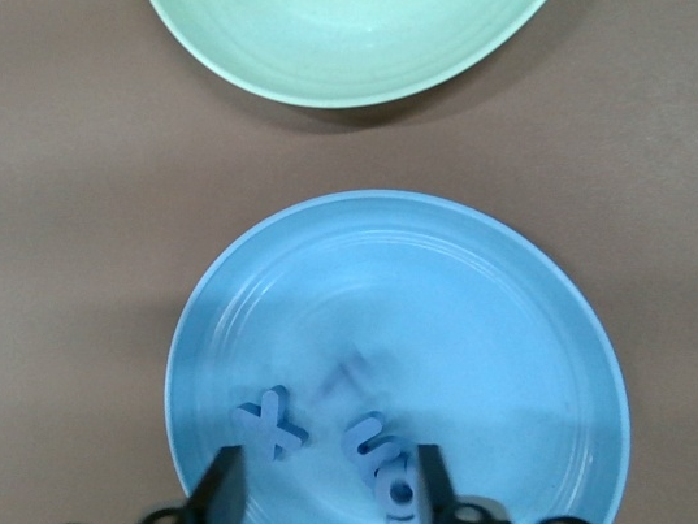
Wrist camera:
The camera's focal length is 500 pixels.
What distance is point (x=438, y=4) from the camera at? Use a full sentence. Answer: Point (x=438, y=4) has a depth from the camera of 21.3 centimetres.
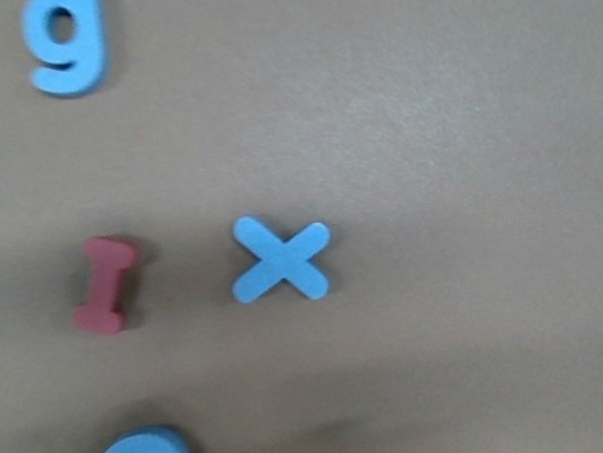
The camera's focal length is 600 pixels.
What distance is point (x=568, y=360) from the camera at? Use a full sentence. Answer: Point (x=568, y=360) has a depth from the camera of 21.0 centimetres.
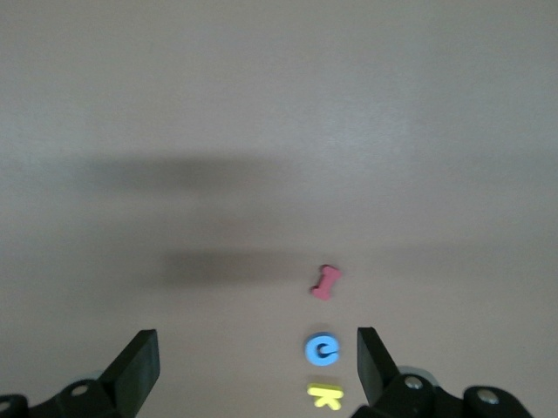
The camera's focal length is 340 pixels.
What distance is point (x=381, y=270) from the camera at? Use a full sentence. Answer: Point (x=381, y=270) has a depth from the camera of 31.9 centimetres.
